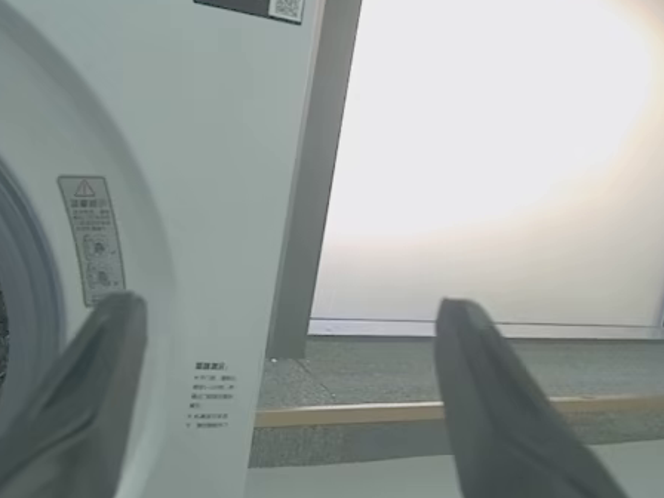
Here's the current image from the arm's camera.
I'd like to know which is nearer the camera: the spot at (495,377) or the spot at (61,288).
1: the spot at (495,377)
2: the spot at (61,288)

1

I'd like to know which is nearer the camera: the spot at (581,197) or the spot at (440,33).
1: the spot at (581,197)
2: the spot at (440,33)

2

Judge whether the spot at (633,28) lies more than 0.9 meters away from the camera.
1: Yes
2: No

1

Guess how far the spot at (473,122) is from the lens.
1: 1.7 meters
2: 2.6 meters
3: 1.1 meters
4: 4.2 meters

1

